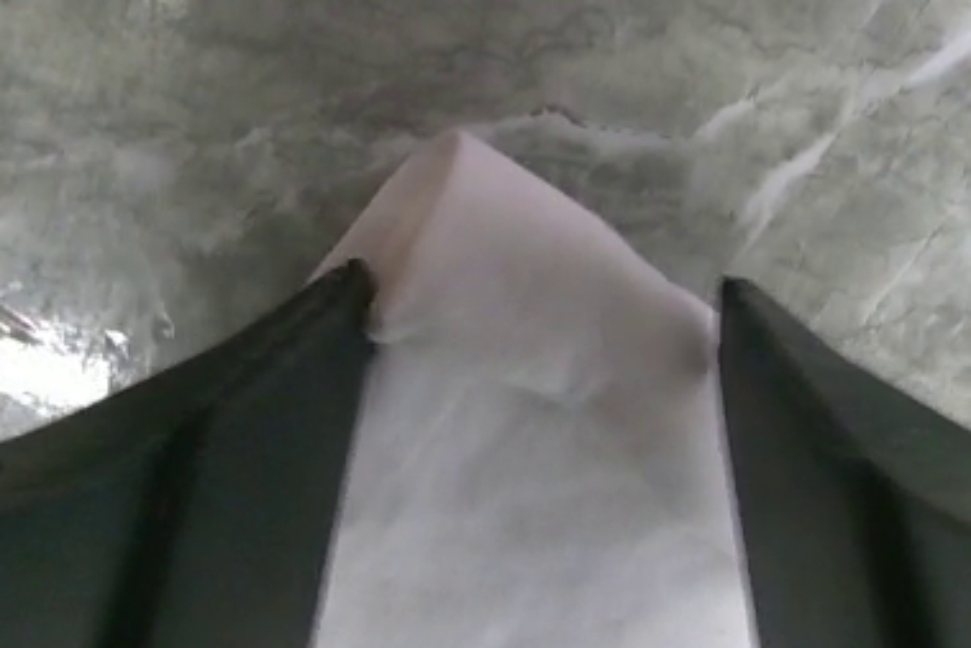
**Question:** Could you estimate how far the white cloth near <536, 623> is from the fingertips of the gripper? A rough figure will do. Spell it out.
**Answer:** Six centimetres

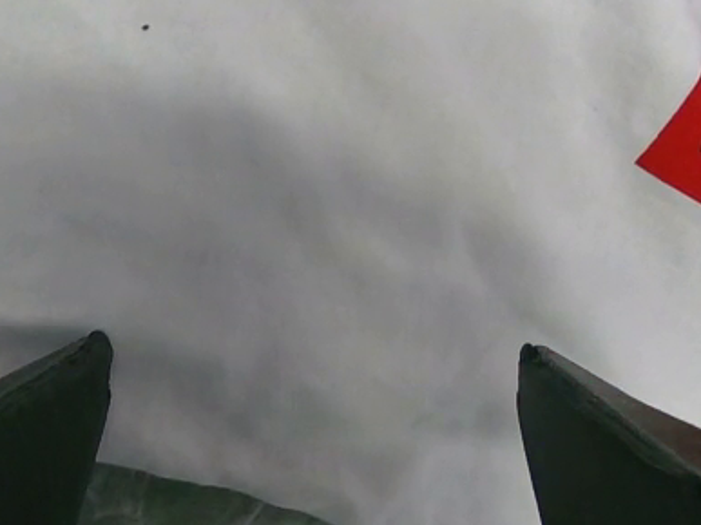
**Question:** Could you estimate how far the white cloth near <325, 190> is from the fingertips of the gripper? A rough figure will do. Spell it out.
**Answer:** Four centimetres

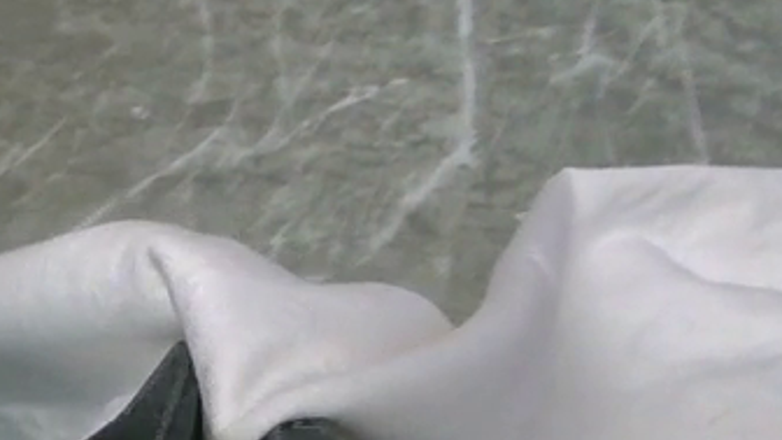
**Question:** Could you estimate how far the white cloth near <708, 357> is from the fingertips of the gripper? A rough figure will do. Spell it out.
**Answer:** Twenty-four centimetres

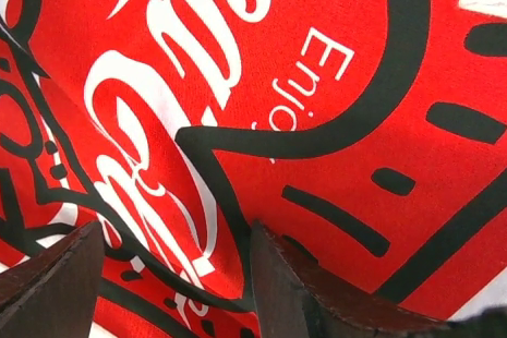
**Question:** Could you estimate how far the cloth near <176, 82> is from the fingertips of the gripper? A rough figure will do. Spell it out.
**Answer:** Five centimetres

